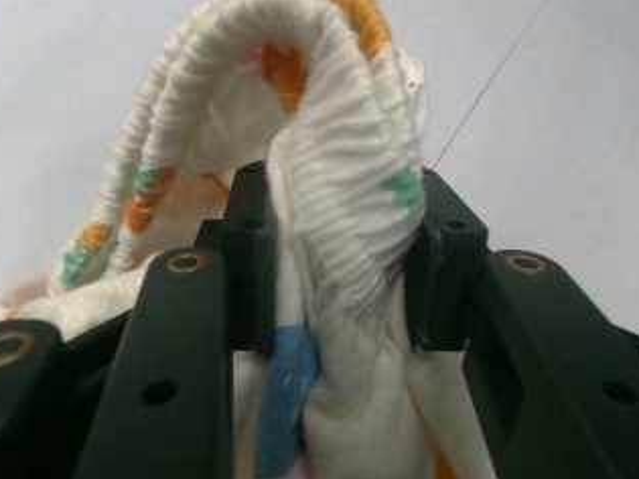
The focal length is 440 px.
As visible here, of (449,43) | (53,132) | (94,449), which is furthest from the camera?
(449,43)

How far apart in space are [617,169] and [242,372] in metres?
0.148

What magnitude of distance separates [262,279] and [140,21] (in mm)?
114

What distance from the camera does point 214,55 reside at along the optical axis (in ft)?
0.300

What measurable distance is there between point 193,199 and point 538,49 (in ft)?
0.451

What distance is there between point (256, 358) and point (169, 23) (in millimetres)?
121

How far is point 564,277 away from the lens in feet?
0.256

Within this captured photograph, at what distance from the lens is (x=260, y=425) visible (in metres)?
0.081

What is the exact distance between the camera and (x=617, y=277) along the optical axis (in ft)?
0.474

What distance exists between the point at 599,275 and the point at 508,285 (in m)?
0.090

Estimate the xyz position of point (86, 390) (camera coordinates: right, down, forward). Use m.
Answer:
(-0.034, 0.022, 0.063)

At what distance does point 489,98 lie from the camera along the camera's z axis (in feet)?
0.509

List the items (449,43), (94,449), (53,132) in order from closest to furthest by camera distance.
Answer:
(94,449) < (53,132) < (449,43)

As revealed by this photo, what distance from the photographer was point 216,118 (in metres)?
0.100

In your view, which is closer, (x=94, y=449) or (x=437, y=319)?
(x=94, y=449)

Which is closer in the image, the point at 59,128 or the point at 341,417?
the point at 341,417

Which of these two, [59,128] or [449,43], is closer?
[59,128]

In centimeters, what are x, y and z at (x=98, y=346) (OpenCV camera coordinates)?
(-3.5, 1.7, 6.8)

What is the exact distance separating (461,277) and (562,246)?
7.9 centimetres

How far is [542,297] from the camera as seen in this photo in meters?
0.072

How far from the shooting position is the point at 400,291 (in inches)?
3.54

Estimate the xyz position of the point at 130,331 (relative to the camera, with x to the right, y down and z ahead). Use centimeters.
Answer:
(-2.7, 1.3, 6.1)

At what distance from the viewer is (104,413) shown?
0.049 m
